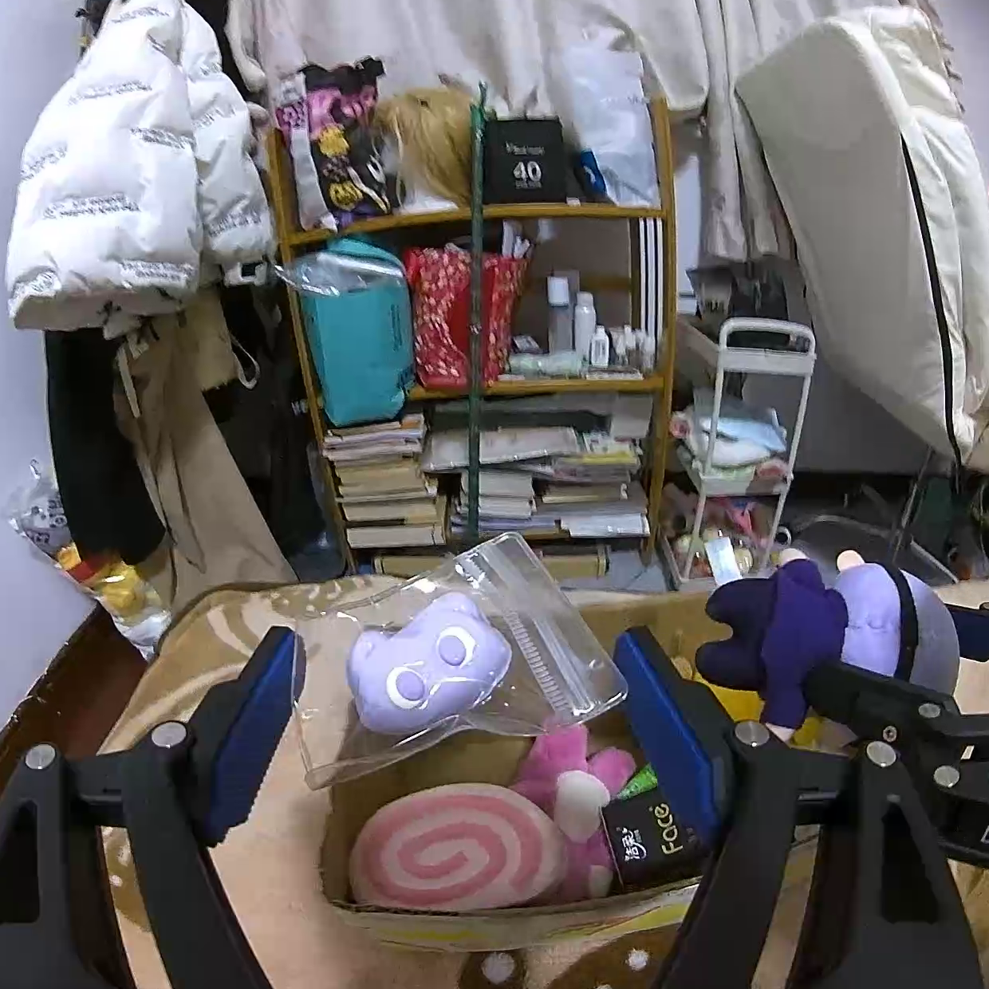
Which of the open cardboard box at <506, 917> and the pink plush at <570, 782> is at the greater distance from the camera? It would be the pink plush.
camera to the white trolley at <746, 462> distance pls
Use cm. It's roughly 75.2 centimeters from the lens.
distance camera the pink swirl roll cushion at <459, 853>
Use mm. Somewhere near 139 millimeters.
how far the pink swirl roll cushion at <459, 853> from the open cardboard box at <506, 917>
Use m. roughly 0.031 meters
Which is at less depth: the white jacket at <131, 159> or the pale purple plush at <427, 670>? That would be the pale purple plush.
